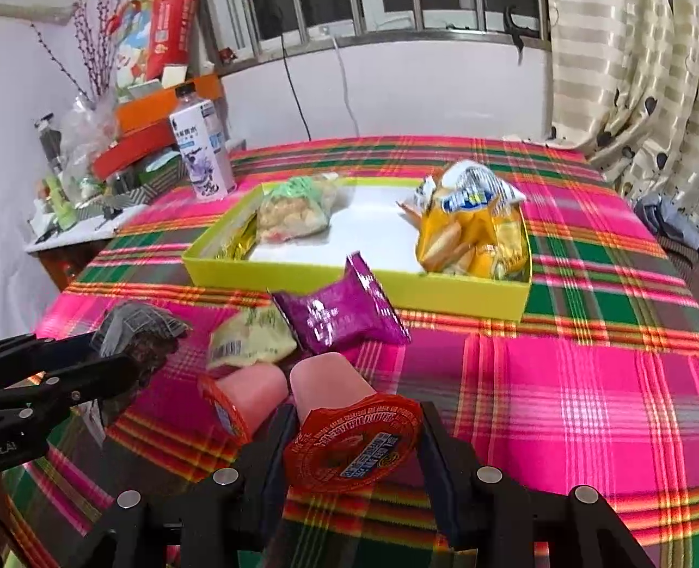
Prompt: Under 0.5 meters from the camera, the point at <288, 39>? Yes or no?
Response: No.

Prompt: please estimate depth for the point at <379, 469>
Measure in m. No need to be exact.
Response: 0.10 meters.

Prompt: Measure the straight-line distance from the point at <350, 447> to the point at <424, 444>. Measure in m. No need to be exact.
Response: 0.02 meters.

